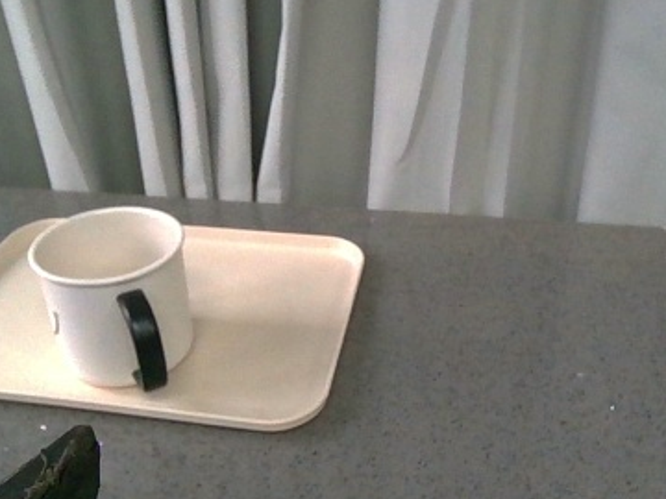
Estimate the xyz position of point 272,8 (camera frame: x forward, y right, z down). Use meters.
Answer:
(0.618, -0.049, -0.199)

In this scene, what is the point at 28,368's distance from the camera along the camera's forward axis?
491 millimetres

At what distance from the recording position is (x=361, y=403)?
45.7 cm

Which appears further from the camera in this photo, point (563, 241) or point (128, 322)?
point (563, 241)

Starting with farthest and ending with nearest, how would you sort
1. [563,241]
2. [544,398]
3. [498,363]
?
[563,241]
[498,363]
[544,398]

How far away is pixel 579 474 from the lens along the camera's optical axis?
403 mm

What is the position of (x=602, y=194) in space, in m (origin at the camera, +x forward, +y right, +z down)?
(0.643, 0.236, -0.047)

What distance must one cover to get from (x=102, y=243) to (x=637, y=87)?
1.382 feet

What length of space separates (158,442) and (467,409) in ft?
0.617

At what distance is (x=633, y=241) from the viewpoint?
637 mm

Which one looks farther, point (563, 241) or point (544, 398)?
point (563, 241)

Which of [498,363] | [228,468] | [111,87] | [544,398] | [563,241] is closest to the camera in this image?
[228,468]

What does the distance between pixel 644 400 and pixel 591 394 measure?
0.033 metres

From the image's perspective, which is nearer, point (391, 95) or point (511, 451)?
point (511, 451)

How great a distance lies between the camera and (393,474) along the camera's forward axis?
406 mm

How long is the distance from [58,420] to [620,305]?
1.321ft

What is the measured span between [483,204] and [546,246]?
0.241ft

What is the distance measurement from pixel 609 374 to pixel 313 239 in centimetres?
26.0

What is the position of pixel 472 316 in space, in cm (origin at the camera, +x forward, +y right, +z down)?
(53.8, 10.3, 5.0)

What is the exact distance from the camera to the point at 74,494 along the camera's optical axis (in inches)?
3.50

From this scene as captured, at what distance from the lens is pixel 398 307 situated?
550 mm

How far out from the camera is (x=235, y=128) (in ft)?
2.188

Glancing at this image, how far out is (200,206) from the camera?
704 millimetres
